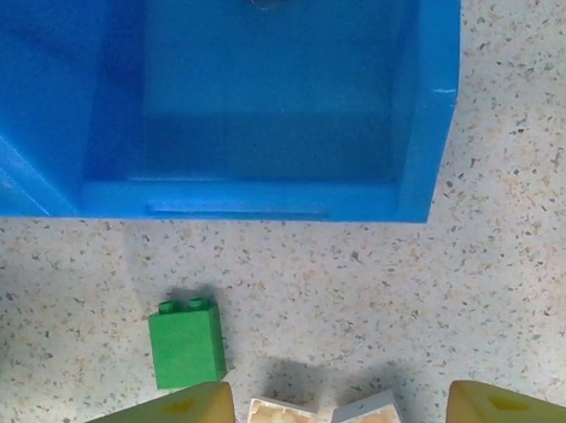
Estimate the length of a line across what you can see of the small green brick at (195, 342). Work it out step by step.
Real span ≈ 3.4 cm
Edges: (152, 348), (221, 339)
Span in the image = √((221 − 152)² + (348 − 339)²) = 70 px
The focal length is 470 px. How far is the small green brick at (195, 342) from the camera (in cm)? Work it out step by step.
Depth = focal length × real span ÷ span in the image = 470 × 3.4 ÷ 70 = 22.8 cm
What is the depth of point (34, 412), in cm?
25.6
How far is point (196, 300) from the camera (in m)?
0.236
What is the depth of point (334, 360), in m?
0.242
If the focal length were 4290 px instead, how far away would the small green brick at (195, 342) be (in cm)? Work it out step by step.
Depth = focal length × real span ÷ span in the image = 4290 × 3.4 ÷ 70 = 208.4 cm
